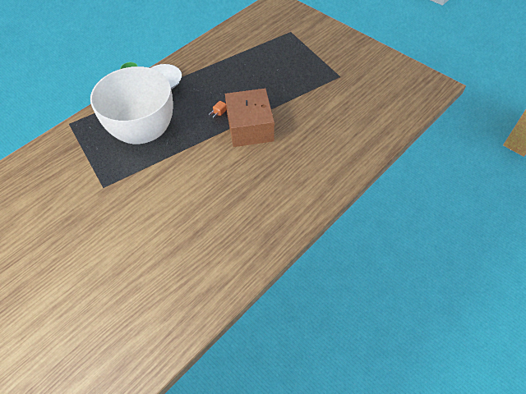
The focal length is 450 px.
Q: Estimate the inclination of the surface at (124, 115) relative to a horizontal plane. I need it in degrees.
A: about 1 degree
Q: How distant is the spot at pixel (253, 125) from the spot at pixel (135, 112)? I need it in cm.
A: about 31.0 centimeters
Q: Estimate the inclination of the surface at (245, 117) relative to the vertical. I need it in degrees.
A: about 90 degrees
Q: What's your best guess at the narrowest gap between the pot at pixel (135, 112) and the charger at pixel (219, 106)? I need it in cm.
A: about 8.4 centimeters
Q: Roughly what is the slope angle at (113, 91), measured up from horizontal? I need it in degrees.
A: about 81 degrees
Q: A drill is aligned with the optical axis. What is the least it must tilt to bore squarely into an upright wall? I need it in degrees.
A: about 55 degrees
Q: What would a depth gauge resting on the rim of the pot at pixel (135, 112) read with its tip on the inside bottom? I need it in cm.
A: about 9.2 centimeters
